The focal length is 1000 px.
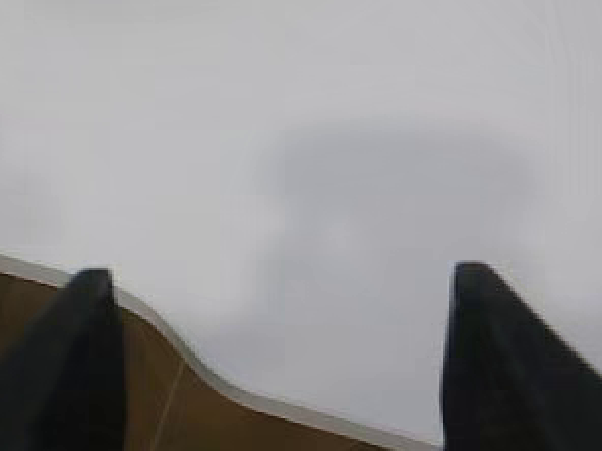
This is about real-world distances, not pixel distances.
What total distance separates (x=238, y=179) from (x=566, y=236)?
131 millimetres

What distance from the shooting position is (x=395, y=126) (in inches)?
16.34

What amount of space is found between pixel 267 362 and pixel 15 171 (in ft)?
0.409

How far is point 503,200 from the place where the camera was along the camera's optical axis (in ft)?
1.318

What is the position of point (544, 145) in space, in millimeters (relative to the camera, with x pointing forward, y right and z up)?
(417, 101, 34)

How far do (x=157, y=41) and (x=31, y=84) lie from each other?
0.056 m

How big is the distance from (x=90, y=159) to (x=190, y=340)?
0.282ft

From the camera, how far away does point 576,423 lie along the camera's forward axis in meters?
0.086

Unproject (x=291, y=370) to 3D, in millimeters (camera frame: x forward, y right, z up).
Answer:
(362, -3, -51)

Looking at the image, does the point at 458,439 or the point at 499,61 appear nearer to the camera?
the point at 458,439

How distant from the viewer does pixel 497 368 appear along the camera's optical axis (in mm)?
97

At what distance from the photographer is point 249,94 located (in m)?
0.416

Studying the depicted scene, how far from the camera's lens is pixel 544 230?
397mm

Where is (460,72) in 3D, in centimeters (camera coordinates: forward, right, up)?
(43.2, 7.0, 6.7)

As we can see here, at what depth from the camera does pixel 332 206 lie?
39.5 cm

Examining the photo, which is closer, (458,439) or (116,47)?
(458,439)

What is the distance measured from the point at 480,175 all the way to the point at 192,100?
123 mm

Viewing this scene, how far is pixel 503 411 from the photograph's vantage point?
9.5 centimetres

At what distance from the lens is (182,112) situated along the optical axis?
409 mm

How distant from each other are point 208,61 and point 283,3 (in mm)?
48
